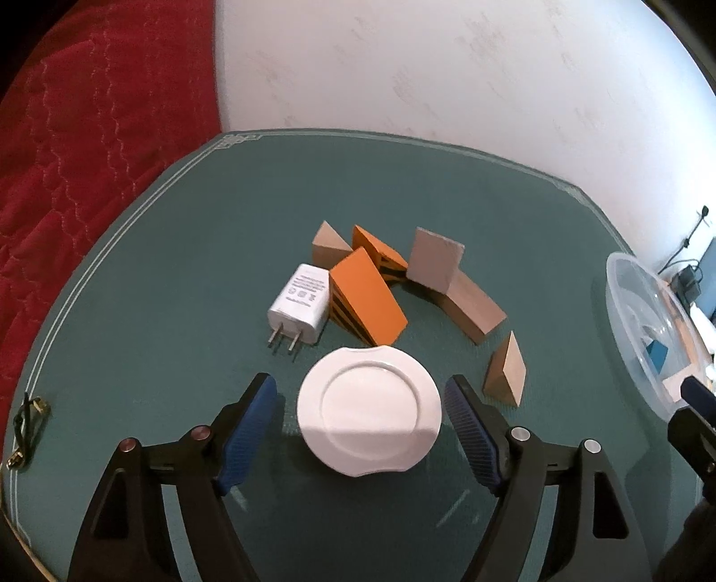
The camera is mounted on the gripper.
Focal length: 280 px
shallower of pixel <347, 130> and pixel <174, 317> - pixel <174, 317>
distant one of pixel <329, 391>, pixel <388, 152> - pixel <388, 152>
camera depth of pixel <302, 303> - 15 cm
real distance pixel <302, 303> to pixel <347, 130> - 41 cm
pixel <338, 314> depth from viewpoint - 16 cm
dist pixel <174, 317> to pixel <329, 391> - 13 cm
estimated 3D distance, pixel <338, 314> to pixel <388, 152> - 31 cm
